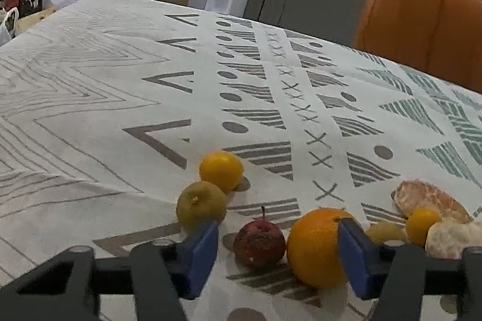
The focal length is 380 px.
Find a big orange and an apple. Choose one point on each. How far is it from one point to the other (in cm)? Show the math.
Big orange: at (316, 247), depth ≈ 17.1 cm
Apple: at (259, 243), depth ≈ 17.8 cm
Gap in the image plane ≈ 2.7 cm
Depth gap = 17.8 - 17.1 = 0.7 cm
Distance = √(gap in the image plane² + depth gap²) = √(2.7² + 0.7²) = 2.8 cm
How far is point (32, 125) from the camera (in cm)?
20.4
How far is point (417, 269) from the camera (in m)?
0.085
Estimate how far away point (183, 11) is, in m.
0.459
